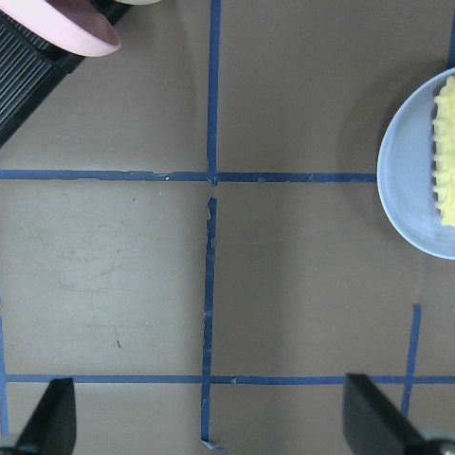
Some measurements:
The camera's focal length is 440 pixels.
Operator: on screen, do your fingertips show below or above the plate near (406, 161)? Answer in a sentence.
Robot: In the camera image, the fingertips are below the plate near (406, 161).
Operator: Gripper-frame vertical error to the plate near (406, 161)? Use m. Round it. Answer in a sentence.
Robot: You'd move 0.09m up.
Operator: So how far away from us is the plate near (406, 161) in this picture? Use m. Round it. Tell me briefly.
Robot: 0.46m from the camera.
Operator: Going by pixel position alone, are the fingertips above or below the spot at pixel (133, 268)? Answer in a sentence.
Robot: In the image, the fingertips are below the spot at pixel (133, 268).
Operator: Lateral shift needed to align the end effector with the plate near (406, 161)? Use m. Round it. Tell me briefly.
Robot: 0.23m right.
